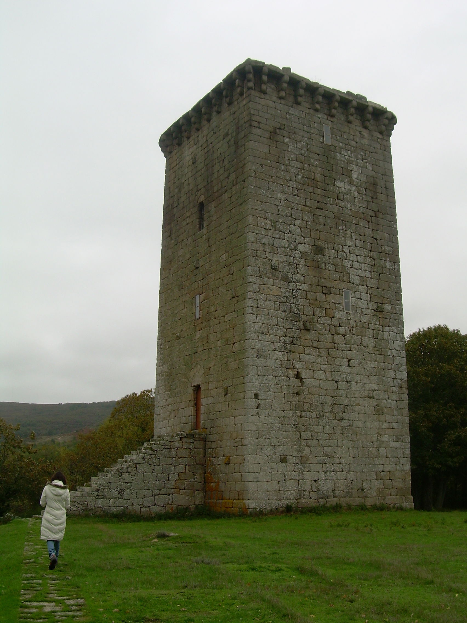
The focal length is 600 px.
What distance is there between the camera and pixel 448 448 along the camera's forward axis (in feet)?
88.2

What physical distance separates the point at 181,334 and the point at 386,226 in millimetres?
7451

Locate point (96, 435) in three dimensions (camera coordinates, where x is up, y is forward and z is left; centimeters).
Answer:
(-815, 3909, 897)

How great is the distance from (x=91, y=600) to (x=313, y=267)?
1245 cm

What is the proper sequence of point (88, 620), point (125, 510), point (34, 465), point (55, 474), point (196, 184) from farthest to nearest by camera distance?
point (34, 465) > point (196, 184) > point (125, 510) > point (55, 474) > point (88, 620)

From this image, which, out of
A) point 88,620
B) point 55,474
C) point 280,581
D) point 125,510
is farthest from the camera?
point 125,510

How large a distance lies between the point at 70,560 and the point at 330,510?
873cm

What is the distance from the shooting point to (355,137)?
19438 mm

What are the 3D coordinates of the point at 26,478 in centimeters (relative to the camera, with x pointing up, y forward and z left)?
(-818, 2917, 1010)

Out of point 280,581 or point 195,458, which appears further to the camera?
point 195,458

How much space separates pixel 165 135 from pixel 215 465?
12.1 metres

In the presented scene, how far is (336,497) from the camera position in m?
16.0

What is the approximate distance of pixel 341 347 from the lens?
17141mm

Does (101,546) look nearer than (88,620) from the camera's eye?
No

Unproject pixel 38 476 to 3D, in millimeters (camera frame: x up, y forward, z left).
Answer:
(-8100, 29359, 9598)

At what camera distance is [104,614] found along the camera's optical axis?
5520 mm

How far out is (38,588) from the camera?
6566 millimetres

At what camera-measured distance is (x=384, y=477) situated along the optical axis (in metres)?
17.1

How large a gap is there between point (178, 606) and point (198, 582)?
1.02 m

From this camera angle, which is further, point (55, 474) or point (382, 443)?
point (382, 443)

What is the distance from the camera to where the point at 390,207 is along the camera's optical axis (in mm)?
19516

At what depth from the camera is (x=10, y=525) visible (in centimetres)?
1378

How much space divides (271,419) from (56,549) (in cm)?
801
